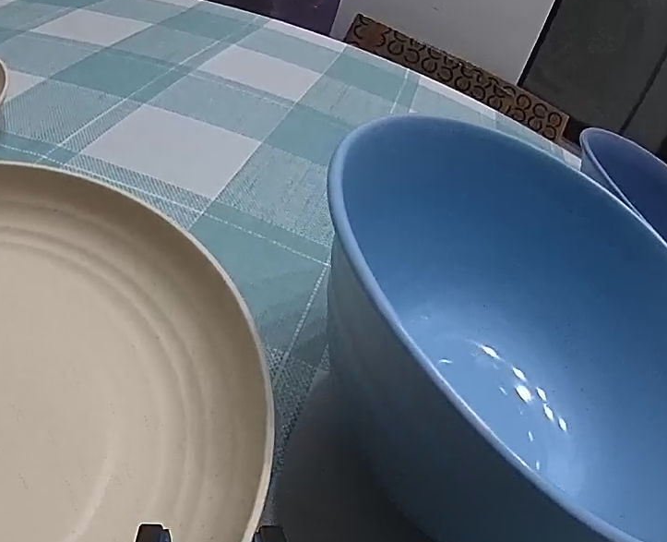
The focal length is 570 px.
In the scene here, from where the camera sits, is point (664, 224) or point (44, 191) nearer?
point (44, 191)

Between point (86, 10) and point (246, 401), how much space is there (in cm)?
44.8

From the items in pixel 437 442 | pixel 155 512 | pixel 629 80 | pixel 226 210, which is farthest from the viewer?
pixel 629 80

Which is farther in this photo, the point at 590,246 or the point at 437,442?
the point at 590,246

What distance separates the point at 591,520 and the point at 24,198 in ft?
0.648

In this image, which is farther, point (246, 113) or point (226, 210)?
point (246, 113)

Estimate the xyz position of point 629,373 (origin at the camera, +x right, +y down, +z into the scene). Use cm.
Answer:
(12.3, 3.4, 20.7)

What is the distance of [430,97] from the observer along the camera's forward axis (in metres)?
0.484

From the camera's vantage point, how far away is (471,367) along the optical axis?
0.225 meters

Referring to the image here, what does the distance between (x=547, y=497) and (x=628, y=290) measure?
0.154 meters

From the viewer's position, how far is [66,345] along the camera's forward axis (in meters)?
0.161

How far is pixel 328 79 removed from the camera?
1.435 ft

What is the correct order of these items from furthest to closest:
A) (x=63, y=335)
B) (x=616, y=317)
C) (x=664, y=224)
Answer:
(x=664, y=224), (x=616, y=317), (x=63, y=335)

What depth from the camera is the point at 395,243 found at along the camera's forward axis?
207 mm

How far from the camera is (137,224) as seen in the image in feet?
0.600

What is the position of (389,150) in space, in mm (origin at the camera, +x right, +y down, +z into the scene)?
(20, -40, 186)

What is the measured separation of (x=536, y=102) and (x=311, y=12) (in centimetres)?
50.0

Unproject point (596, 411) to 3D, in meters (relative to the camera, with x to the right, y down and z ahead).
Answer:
(0.111, 0.050, 0.212)

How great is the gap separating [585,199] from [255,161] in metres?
0.172

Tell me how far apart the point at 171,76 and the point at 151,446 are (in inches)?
11.57

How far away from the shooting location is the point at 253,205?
274mm

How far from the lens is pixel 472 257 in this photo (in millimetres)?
229

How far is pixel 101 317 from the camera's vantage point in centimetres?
16.9
